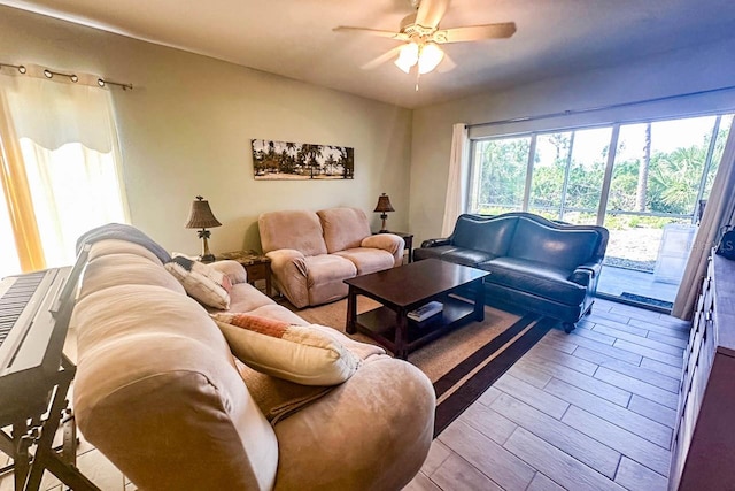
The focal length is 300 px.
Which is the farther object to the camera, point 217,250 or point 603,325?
point 217,250

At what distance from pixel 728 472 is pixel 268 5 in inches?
122

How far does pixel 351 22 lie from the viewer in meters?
2.23

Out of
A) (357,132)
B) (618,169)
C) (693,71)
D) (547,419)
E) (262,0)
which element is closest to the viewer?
(547,419)

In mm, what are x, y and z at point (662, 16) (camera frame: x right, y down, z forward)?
(2068, -1604, 2113)

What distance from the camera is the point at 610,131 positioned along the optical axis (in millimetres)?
3199

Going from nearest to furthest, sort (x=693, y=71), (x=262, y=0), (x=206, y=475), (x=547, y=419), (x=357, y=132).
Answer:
(x=206, y=475) → (x=547, y=419) → (x=262, y=0) → (x=693, y=71) → (x=357, y=132)

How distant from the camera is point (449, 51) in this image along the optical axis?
2668 mm

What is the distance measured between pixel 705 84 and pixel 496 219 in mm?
2023

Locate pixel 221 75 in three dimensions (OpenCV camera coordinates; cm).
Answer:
(-146, -170, 301)

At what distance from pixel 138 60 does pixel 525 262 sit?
4.08 m

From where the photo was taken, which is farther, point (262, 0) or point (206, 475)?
point (262, 0)

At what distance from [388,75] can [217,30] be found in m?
1.72

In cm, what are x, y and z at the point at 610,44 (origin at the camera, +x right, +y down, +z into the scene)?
(205, -170, 254)

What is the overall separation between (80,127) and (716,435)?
12.8 feet

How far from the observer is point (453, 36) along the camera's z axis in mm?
1970

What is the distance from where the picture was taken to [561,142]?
356 cm

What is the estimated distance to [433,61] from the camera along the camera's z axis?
7.04 feet

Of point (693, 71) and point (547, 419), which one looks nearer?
point (547, 419)

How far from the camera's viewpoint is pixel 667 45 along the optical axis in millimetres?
2580

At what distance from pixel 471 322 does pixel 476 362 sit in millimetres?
629

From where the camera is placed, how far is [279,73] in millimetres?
3328

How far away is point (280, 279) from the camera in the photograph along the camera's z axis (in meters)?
3.01
